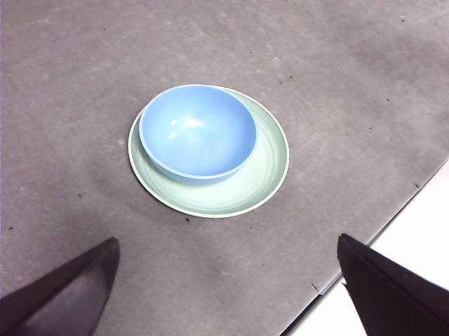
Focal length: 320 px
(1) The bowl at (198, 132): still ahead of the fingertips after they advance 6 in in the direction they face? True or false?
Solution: True.
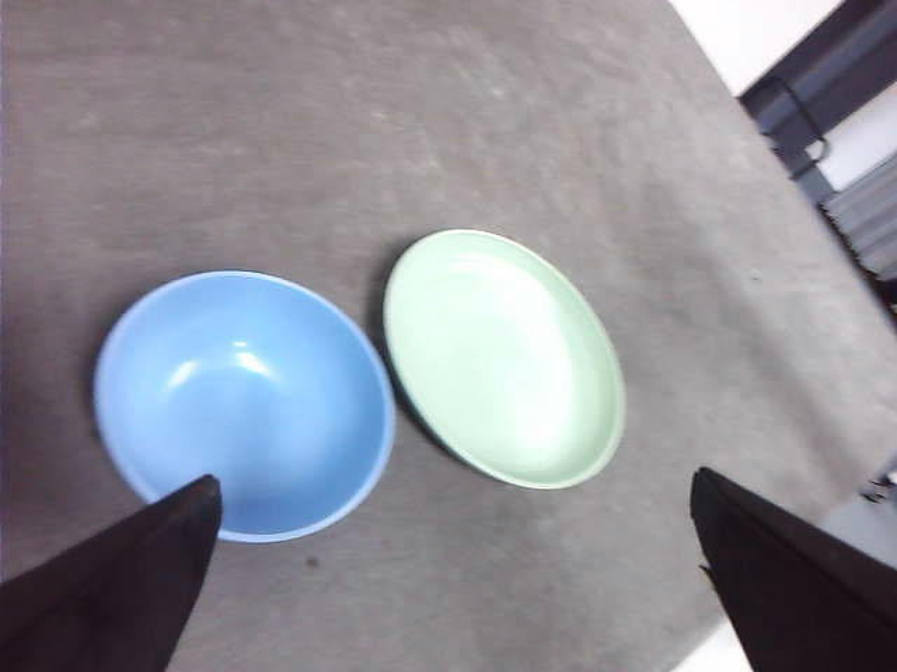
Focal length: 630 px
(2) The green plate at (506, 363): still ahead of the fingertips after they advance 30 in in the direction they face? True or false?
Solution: False.
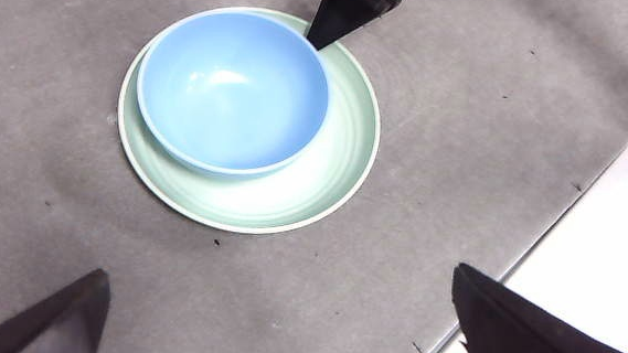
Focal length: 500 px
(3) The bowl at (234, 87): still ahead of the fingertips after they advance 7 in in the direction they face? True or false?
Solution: True.
